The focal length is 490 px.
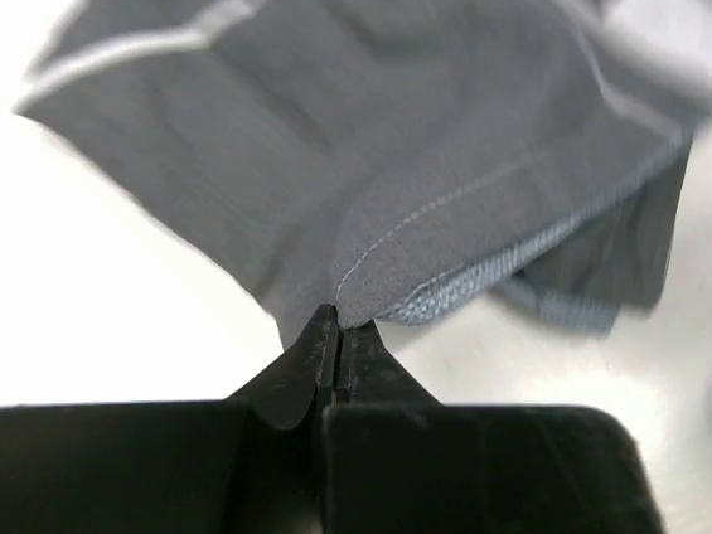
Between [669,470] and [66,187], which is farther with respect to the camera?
[66,187]

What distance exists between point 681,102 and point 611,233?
72 millimetres

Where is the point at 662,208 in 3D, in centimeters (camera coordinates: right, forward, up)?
(13.1, 20.6, 2.5)

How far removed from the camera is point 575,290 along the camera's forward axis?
202 mm

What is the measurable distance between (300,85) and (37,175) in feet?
0.417

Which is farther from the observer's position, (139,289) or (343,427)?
(139,289)

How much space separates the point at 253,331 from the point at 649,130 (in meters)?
0.193

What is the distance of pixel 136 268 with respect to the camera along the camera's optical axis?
0.217 meters

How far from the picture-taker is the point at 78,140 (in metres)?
0.226

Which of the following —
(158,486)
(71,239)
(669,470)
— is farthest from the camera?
(71,239)

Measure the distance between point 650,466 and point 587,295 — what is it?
0.243 ft

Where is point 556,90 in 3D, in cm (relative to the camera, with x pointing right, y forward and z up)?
(8.8, 21.2, 7.7)

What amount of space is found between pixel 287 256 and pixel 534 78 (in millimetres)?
133

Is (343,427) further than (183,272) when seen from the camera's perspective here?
No

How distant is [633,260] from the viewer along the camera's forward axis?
0.666 feet

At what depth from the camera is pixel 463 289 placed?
0.184 metres

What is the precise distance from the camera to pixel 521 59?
0.218 m

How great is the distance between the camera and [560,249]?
201 millimetres

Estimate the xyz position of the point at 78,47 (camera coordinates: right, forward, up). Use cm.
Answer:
(-13.3, 23.6, 10.5)

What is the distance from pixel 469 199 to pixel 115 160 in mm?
158

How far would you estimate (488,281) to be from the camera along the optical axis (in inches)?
7.44

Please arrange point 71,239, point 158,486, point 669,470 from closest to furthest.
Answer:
1. point 158,486
2. point 669,470
3. point 71,239

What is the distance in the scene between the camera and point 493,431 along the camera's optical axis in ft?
0.109
